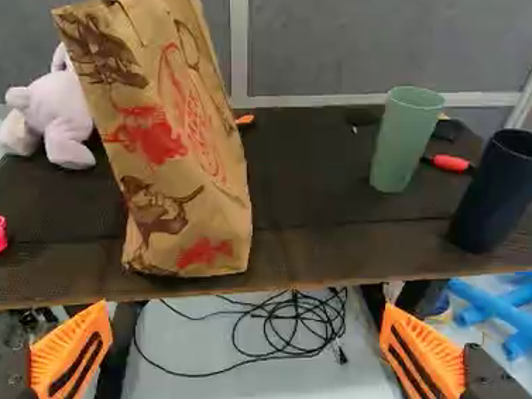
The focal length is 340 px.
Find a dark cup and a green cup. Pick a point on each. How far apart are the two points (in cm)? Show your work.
Dark cup: pixel (507, 189), depth ≈ 45.4 cm
Green cup: pixel (405, 138), depth ≈ 55.6 cm
Gap across the image ≈ 13.6 cm
Depth gap = 55.6 - 45.4 = 10.2 cm
Distance = sqrt(gap across the image^2 + depth gap^2) = sqrt(13.6^2 + 10.2^2) = 17.0 cm
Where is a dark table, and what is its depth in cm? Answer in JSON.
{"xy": [311, 223], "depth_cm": 57.0}
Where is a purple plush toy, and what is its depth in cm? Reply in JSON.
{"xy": [55, 113], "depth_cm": 63.4}
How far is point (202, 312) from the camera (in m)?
1.220
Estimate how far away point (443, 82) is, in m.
1.028
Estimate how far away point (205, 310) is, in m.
1.225
